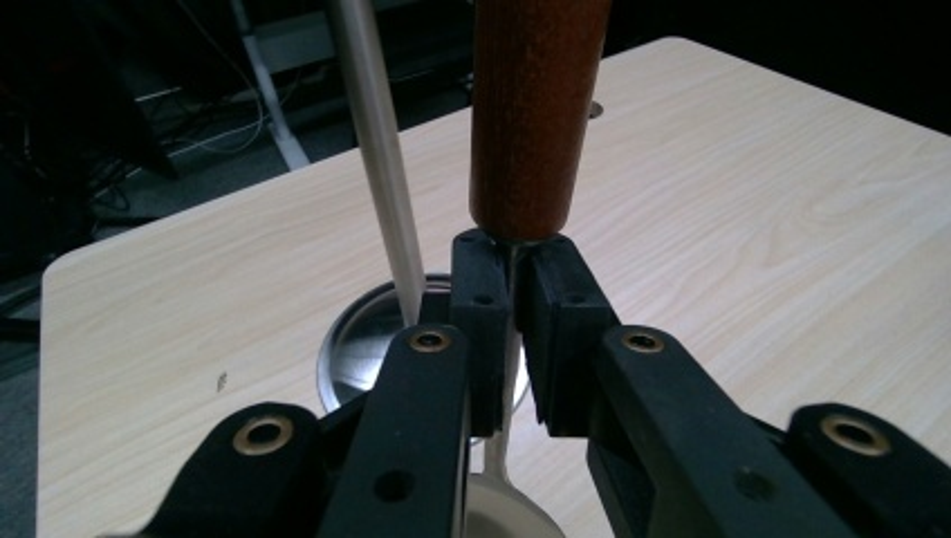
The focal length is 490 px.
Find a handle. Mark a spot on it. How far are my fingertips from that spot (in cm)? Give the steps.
Where the fingertips would meet: at (519, 277), depth: about 11.2 cm
Handle: at (539, 36), depth: about 7.4 cm
Ahead = object depth - fingertip depth = 7.4 - 11.2 = -3.8 cm
Right of the fingertips: about 0.0 cm
Down from the fingertips: about -3.7 cm
Straight-line distance = sqrt(ahead^2 + right^2 + down^2) = sqrt((-3.8)^2 + 0.0^2 + (-3.7)^2) = 5.3 cm
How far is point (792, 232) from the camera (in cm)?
40.5
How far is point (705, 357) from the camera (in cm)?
32.6
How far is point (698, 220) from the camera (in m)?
0.42
